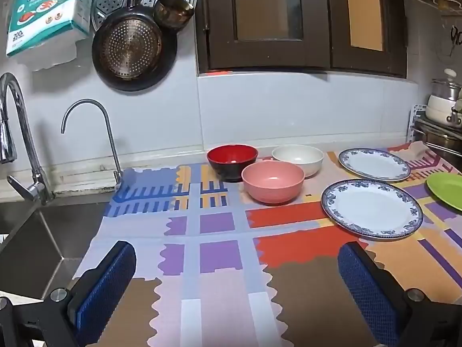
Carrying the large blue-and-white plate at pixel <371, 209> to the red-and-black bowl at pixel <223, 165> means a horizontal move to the left in the frame.
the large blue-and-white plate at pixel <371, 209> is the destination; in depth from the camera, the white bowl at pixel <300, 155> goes closer
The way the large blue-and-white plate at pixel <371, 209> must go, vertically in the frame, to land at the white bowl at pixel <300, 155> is up.
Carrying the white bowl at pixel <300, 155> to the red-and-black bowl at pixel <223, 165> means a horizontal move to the left in the frame.
